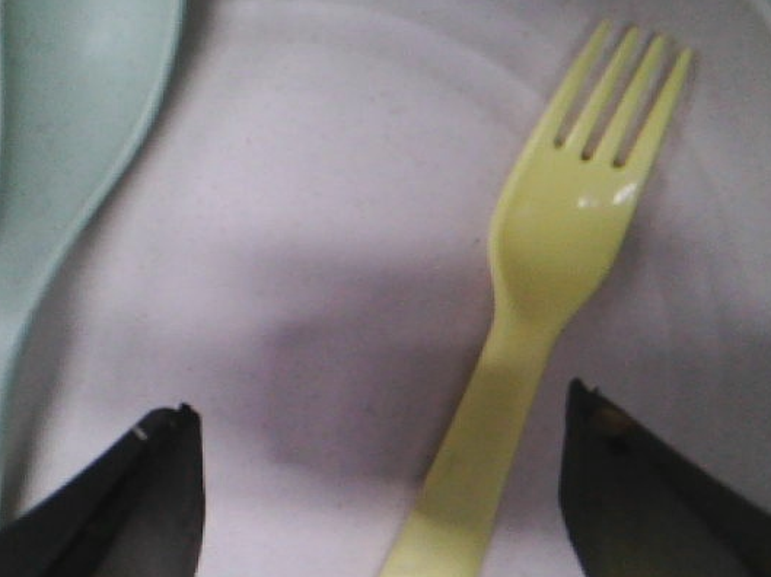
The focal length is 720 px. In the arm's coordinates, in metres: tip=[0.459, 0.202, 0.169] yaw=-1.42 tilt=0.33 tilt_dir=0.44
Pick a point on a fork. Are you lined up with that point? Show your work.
Fork: at (567, 200)
Spot straight below the gripper: (398, 397)
Offset right in the image ≈ 0.035 m
Offset up in the image ≈ 0.042 m
Image right, in the arm's axes = (cos(yaw), sin(yaw)) = (cos(-1.42), sin(-1.42)) = (0.150, -0.989)
Image up, in the arm's axes = (-sin(yaw), cos(yaw)) = (0.989, 0.150)
Move = offset right × image right + offset up × image up = 0.035 × (0.150, -0.989) + 0.042 × (0.989, 0.150) = (0.047, -0.028) m
Target = tip + move = (0.459, 0.202) + (0.047, -0.028) = (0.506, 0.174) m
Length of the move = √(0.047² + (-0.028)²) = 0.055 m
Lined up (within 0.02 m)? 0.055 ≥ 0.02, so no
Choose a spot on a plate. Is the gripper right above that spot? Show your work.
Plate: at (279, 276)
Spot straight below the gripper: (398, 397)
Offset right in the image ≈ -0.025 m
Offset up in the image ≈ 0.027 m
Image right, in the arm's axes = (cos(yaw), sin(yaw)) = (cos(-1.42), sin(-1.42)) = (0.150, -0.989)
Image up, in the arm's axes = (-sin(yaw), cos(yaw)) = (0.989, 0.150)
Move = offset right × image right + offset up × image up = -0.025 × (0.150, -0.989) + 0.027 × (0.989, 0.150) = (0.023, 0.029) m
Target = tip + move = (0.459, 0.202) + (0.023, 0.029) = (0.482, 0.231) m
Length of the move = √(0.023² + 0.029²) = 0.037 m
Lined up (within 0.02 m)? 0.037 ≥ 0.02, so no
